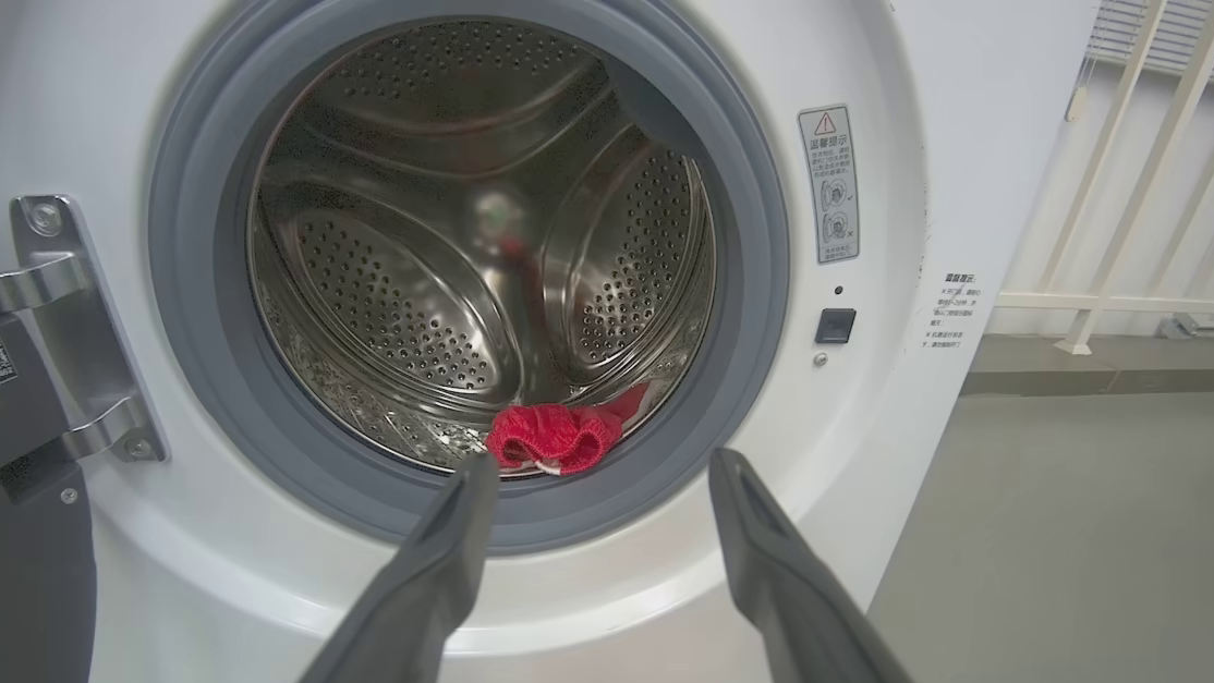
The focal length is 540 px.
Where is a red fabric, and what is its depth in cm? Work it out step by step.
Location: (555, 434)
Opposite edges: (565, 406), (576, 472)
Span in pixels = sqrt((576 - 565)^2 + (472 - 406)^2) = 67 px
True span ≈ 4.9 cm
Depth = focal length * true span / span in pixels = 540 * 4.9 / 67 = 39.5 cm
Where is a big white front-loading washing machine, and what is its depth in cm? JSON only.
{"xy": [778, 161], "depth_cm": 27.4}
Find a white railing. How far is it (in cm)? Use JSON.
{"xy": [1165, 216], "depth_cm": 135.3}
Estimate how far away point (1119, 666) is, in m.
0.619
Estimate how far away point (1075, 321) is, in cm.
148.0
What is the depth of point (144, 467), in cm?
29.1
